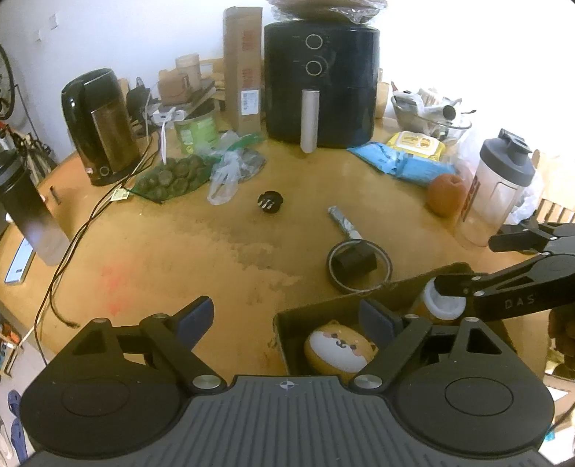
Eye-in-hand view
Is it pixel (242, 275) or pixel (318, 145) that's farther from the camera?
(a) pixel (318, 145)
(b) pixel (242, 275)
(a) pixel (318, 145)
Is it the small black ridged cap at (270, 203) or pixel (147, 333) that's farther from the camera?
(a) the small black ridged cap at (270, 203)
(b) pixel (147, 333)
(a) the small black ridged cap at (270, 203)
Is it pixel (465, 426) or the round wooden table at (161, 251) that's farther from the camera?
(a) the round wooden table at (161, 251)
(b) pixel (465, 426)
(a) the round wooden table at (161, 251)
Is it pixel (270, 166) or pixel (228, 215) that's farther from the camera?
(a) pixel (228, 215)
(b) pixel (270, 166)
(b) pixel (270, 166)
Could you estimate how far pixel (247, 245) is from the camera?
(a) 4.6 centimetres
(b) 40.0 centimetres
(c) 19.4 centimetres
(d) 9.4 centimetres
(b) 40.0 centimetres
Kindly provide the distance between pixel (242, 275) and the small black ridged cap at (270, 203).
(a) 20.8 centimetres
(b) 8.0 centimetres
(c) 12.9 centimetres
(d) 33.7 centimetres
(c) 12.9 centimetres
